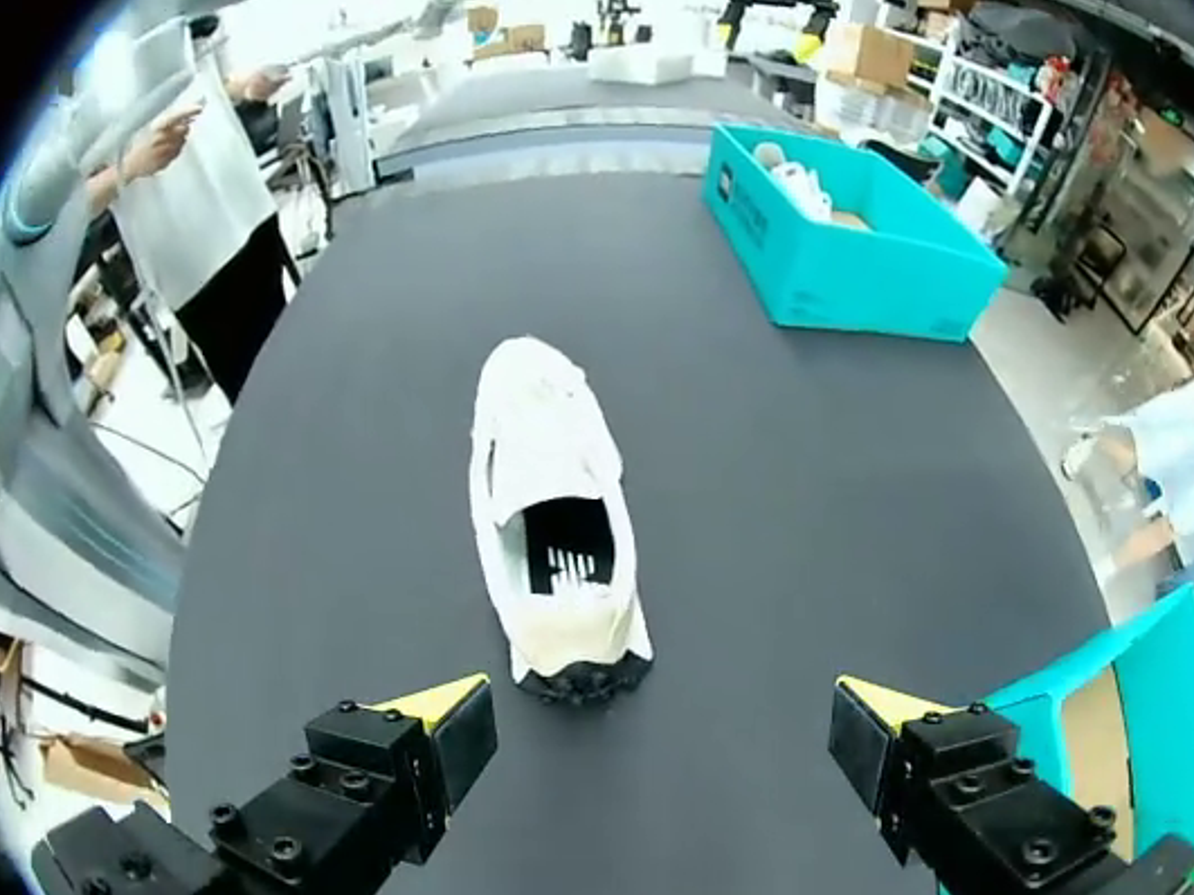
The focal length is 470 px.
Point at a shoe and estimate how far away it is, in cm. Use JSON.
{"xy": [547, 466], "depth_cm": 25.7}
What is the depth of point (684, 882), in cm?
23.7
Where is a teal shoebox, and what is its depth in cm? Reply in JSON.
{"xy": [911, 275], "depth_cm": 43.0}
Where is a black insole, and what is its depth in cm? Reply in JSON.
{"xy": [572, 527], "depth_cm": 31.0}
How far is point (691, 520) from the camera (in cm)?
36.6
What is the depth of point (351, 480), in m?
0.355
